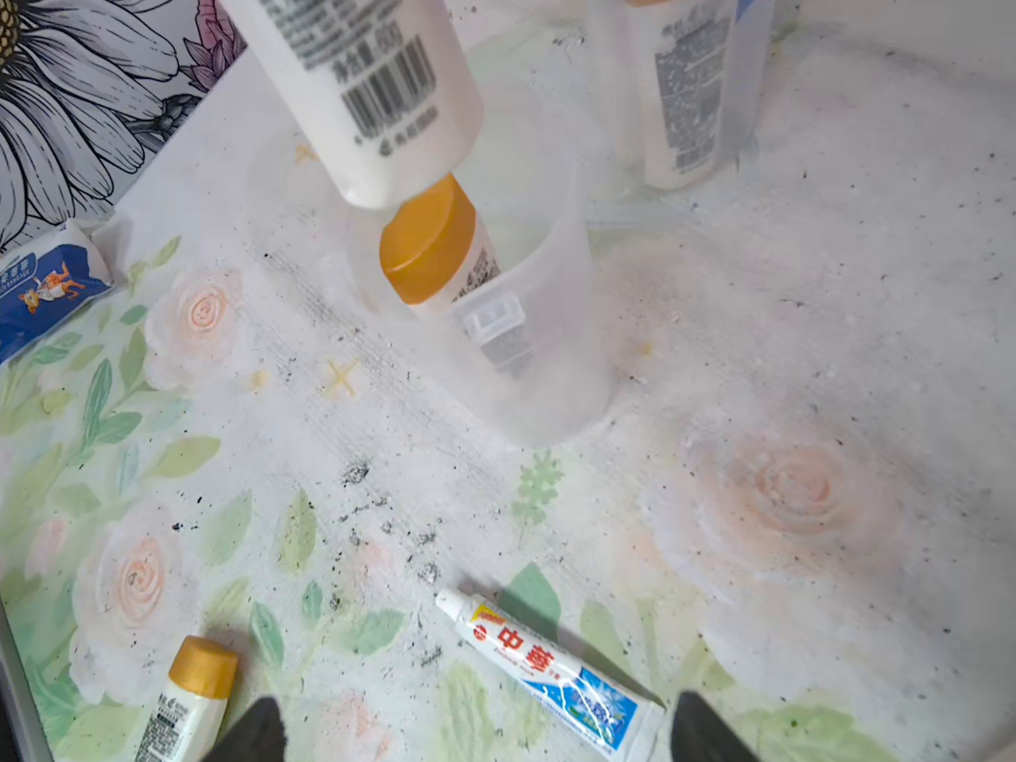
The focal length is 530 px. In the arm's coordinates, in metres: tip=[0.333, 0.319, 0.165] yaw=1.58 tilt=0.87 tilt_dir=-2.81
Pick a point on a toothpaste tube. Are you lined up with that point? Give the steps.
Toothpaste tube: pixel (611, 717)
Spot straight below the gripper: (601, 661)
Offset right in the picture ≈ 0.004 m
Offset up in the picture ≈ -0.018 m
Picture right, in the arm's axes = (cos(yaw), sin(yaw)) = (cos(1.58), sin(1.58)) = (-0.009, 1.000)
Picture up, in the arm's axes = (-sin(yaw), cos(yaw)) = (-1.000, -0.009)
Move = offset right * picture right + offset up * picture up = 0.004 * (-0.009, 1.000) + (-0.018) * (-1.000, -0.009) = (0.018, 0.004) m
New position = tip + move = (0.333, 0.319) + (0.018, 0.004) = (0.351, 0.323) m
Distance to move = sqrt(0.018^2 + 0.004^2) = 0.018 m
Lined up (within 0.02 m)? 0.018 < 0.02, so yes
